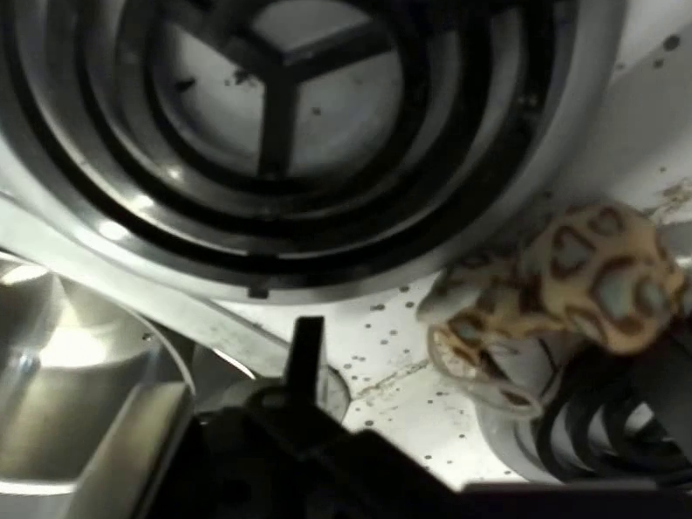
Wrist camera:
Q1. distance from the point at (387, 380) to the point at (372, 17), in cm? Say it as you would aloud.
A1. thirteen centimetres

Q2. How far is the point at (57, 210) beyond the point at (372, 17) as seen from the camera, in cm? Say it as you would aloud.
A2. three centimetres

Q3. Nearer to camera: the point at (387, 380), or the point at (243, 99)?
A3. the point at (243, 99)

